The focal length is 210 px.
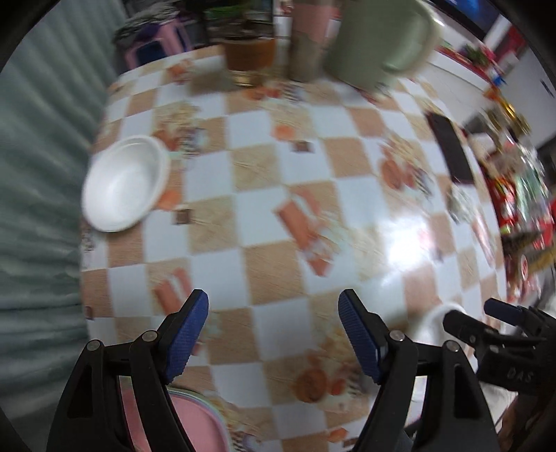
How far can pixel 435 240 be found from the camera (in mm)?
246

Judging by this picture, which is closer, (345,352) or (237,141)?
(345,352)

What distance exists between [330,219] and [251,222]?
9.4cm

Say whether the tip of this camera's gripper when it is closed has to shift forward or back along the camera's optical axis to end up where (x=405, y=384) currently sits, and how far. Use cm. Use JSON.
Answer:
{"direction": "back", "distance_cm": 8.6}

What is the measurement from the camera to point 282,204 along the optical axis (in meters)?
0.25

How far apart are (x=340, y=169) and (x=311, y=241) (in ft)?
0.34

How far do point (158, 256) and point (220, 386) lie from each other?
6.94 inches

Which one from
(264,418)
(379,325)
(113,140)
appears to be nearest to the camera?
(379,325)

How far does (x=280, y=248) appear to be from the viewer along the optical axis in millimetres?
241

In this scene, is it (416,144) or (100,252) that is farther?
(416,144)

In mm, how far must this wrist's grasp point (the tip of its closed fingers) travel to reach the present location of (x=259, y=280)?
105

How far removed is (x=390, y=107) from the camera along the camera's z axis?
0.29 m

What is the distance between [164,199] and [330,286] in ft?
0.76

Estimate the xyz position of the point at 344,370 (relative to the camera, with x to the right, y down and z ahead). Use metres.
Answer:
(0.084, 0.164, 0.212)

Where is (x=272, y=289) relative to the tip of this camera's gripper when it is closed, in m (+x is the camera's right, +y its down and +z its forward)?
(-0.002, 0.025, 0.101)

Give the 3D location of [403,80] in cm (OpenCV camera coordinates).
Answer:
(28.3, -34.1, 31.5)

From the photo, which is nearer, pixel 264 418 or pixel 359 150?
pixel 264 418

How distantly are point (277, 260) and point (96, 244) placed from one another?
0.26 meters

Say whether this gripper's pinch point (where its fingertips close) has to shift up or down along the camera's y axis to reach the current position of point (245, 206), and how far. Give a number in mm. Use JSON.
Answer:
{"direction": "up", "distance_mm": 69}

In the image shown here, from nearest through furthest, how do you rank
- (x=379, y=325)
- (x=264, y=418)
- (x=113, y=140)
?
(x=379, y=325)
(x=264, y=418)
(x=113, y=140)

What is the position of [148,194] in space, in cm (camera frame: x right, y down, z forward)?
(-16.2, -5.2, 23.5)

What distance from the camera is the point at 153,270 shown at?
230 millimetres

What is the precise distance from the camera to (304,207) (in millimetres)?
252

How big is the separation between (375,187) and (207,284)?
0.24 meters

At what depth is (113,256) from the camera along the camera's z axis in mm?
228

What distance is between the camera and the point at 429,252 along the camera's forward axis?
24.3 cm

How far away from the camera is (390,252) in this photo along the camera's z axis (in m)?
0.24
